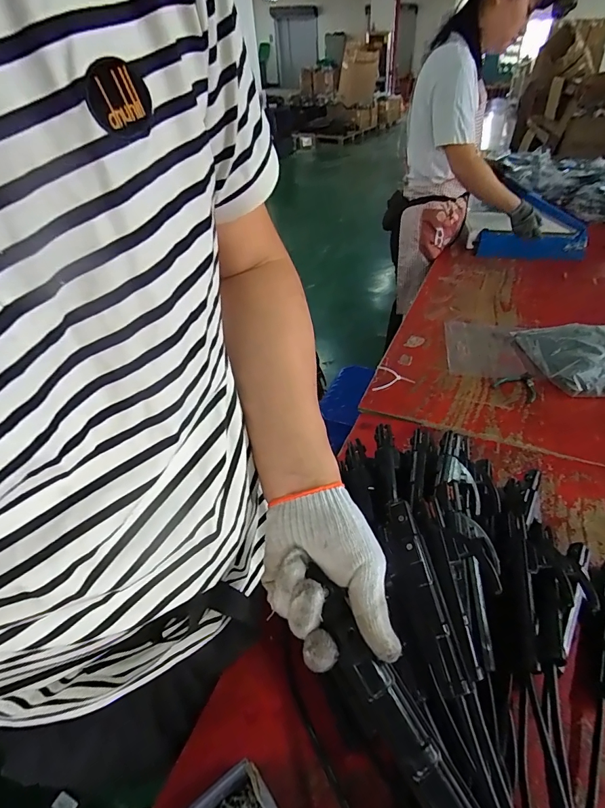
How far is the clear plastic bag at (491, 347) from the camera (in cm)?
107.3
